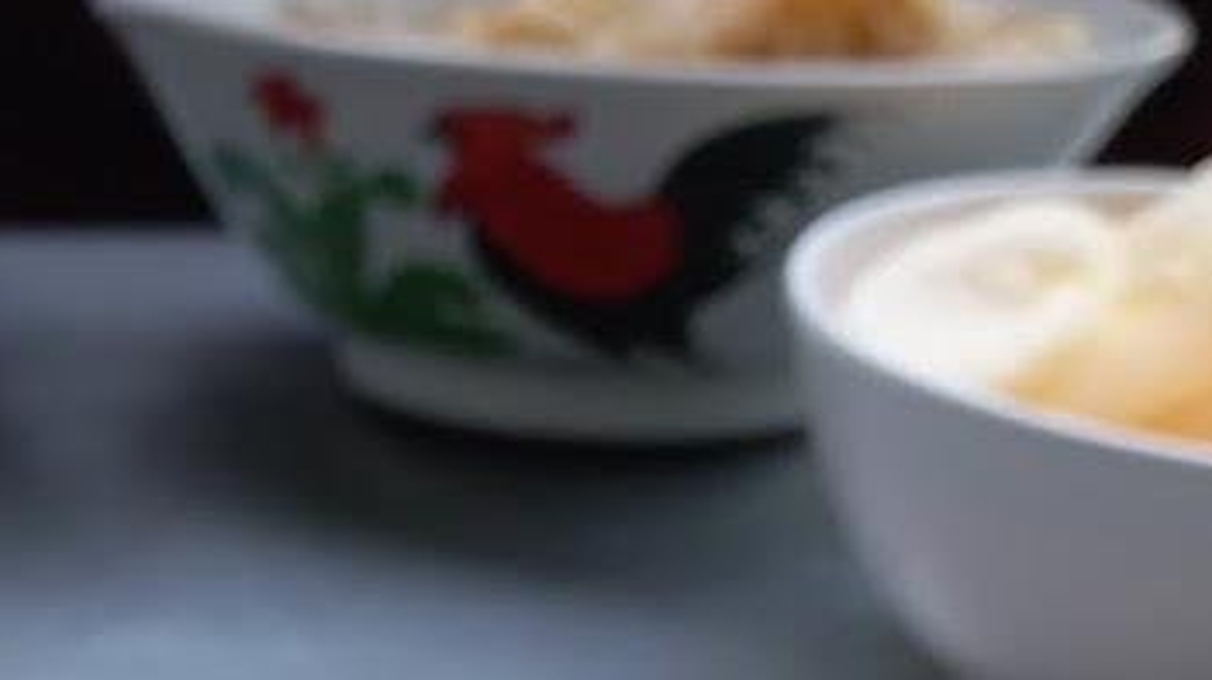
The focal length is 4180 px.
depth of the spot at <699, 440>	62 centimeters.
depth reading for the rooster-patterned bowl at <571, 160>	58 centimeters.
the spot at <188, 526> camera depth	60 centimeters.
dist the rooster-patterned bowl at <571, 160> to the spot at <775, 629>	7 centimeters.
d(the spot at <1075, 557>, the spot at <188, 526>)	14 centimeters.
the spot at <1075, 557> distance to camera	50 centimeters.
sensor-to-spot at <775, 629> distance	57 centimeters.
